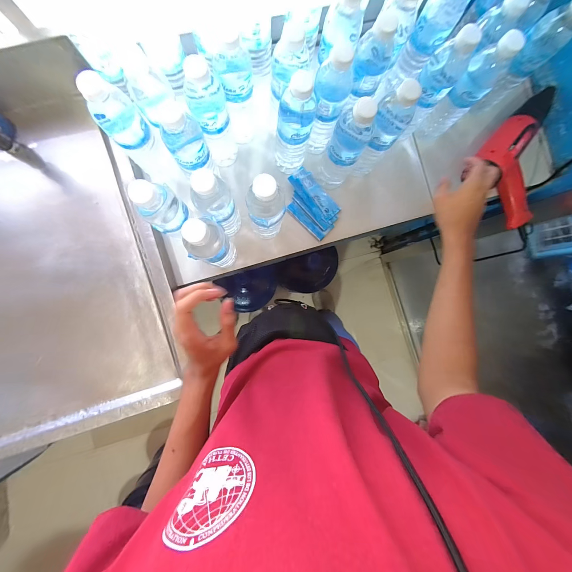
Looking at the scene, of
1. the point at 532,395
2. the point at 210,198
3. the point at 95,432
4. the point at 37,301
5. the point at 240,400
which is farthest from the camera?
the point at 532,395

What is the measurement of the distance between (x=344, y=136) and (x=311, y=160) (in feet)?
0.439

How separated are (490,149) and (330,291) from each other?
0.895 m

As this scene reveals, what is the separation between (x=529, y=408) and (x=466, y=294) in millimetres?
1721

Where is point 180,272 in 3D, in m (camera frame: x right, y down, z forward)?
(-0.218, -0.027, 0.523)

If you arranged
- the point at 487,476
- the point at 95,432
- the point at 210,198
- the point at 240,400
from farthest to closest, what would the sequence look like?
the point at 95,432, the point at 210,198, the point at 240,400, the point at 487,476

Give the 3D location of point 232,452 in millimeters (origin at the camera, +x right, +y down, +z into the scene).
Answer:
(-52, 162, 248)

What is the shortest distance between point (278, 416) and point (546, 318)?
2075 mm

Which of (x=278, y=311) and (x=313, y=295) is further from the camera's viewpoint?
(x=313, y=295)

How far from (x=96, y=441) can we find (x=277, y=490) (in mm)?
1545

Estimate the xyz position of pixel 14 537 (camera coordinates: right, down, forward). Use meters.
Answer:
(-1.247, 1.155, 1.170)

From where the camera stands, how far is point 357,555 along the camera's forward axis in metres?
0.156

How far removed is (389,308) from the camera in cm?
141.5

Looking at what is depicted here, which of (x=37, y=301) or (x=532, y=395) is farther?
(x=532, y=395)

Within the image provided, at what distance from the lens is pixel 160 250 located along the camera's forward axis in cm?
48.7

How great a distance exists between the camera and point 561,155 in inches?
22.83

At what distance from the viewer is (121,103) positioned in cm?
35.8

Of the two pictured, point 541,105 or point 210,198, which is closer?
point 210,198

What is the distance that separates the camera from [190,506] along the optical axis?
20.6 cm

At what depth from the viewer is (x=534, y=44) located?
43.7 cm

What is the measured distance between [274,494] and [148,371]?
0.375m

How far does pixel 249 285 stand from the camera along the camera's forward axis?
0.968 m

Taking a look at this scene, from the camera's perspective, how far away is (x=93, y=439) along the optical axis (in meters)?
1.254
